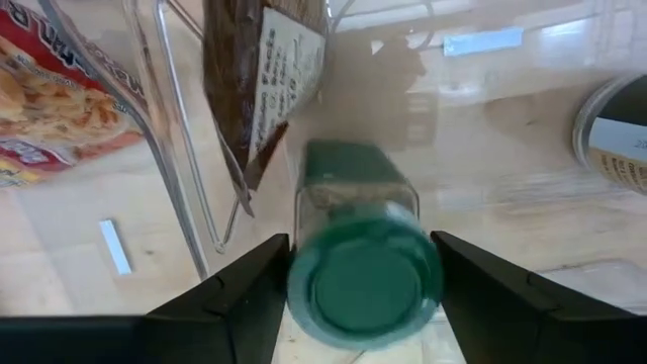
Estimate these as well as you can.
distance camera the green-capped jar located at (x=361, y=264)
3.1 in.
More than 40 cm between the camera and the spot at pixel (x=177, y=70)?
No.
